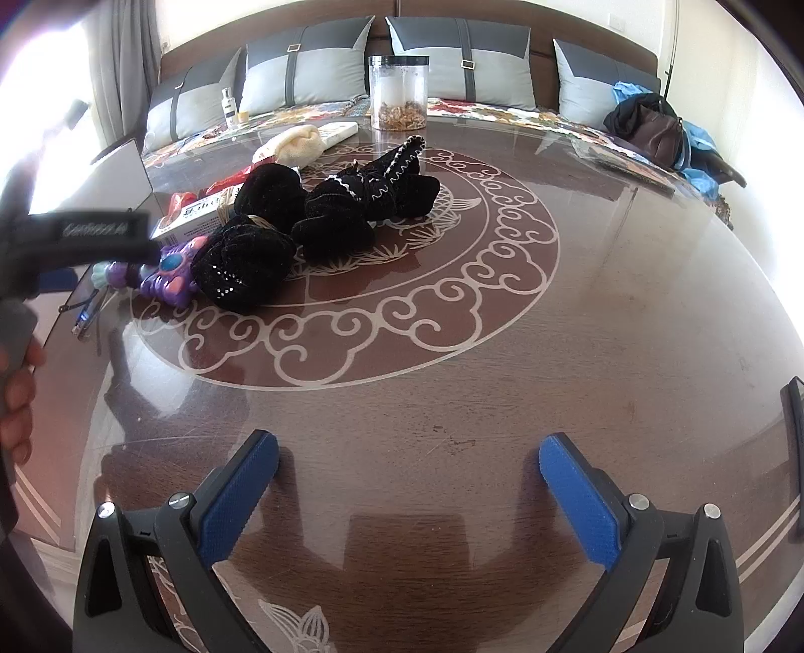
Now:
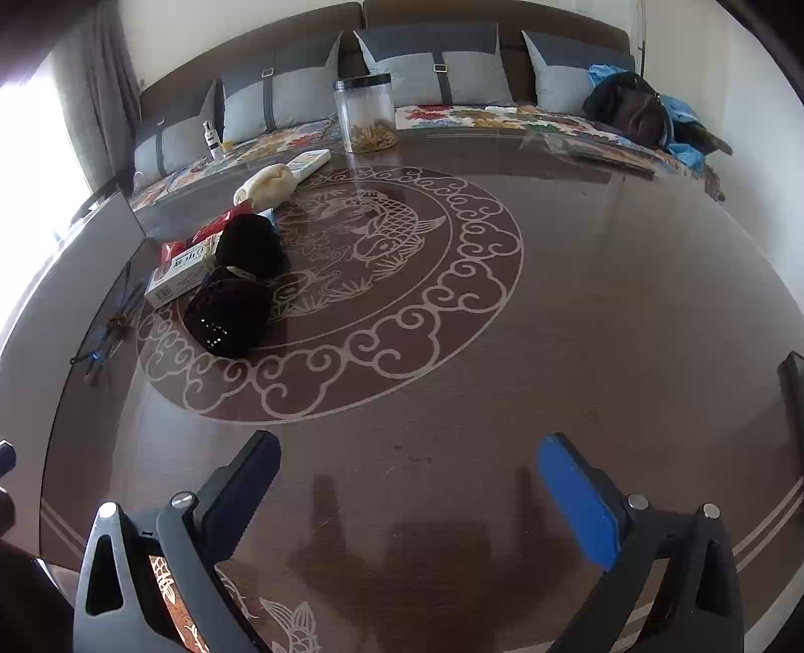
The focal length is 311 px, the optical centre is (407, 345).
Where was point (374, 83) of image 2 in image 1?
[411, 62]
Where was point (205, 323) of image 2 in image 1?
[217, 270]
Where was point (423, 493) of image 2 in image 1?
[466, 480]
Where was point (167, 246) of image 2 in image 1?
[177, 197]
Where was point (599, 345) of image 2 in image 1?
[634, 342]
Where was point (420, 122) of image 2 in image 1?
[443, 114]
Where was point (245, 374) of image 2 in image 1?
[257, 333]
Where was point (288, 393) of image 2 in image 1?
[308, 356]
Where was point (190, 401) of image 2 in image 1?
[187, 358]
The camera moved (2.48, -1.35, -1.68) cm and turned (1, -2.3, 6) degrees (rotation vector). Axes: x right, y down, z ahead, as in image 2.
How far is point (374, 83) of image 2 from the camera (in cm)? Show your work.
In image 1: (411, 62)
Lens distortion: too large to triangulate
Depth by eye ~ 30.5 cm
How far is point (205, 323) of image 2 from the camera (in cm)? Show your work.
In image 1: (217, 270)
Lens distortion: too large to triangulate
Depth by eye ~ 15.9 cm
